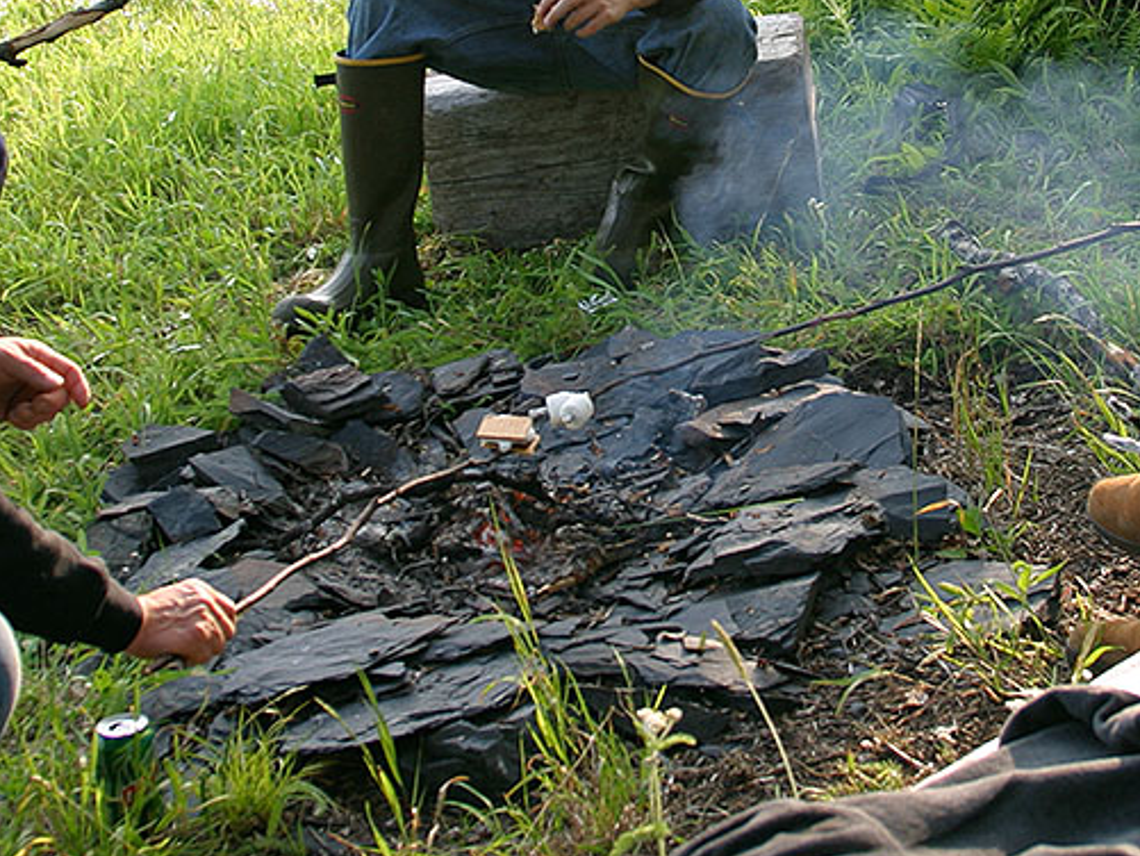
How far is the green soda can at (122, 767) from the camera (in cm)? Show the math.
Edge pixels: (131, 713), (136, 820)
Real size ≈ 17.4 cm
Size in pixels = √((136 - 131)² + (820 - 713)²) = 107 px
Focal length ≈ 1910 px
Depth = focal length × real size / size in pixels = 1910 × 17.4 / 107 = 310.6 cm
